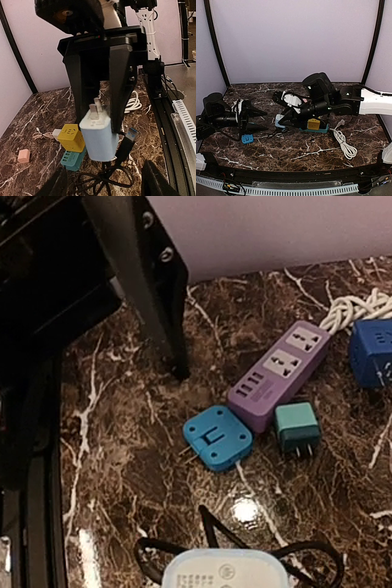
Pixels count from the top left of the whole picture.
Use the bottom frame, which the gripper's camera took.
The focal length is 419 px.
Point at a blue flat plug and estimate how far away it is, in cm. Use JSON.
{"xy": [217, 438], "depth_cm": 43.1}
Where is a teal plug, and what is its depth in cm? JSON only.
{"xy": [297, 428], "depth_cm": 42.0}
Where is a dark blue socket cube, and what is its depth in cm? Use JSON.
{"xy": [380, 353], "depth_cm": 44.0}
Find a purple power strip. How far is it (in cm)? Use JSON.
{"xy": [280, 363], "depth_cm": 47.3}
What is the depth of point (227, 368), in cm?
51.1
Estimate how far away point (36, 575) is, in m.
0.353
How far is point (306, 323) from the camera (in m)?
0.514
